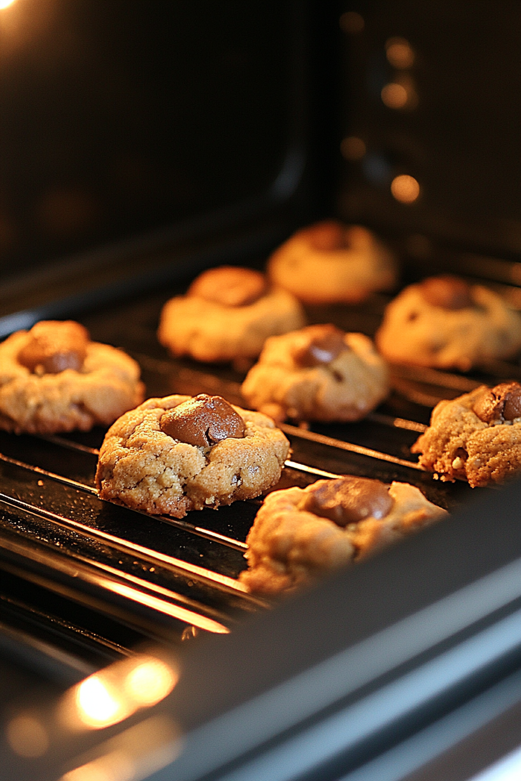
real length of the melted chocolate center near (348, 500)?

31 millimeters

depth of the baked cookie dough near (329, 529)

450 millimeters

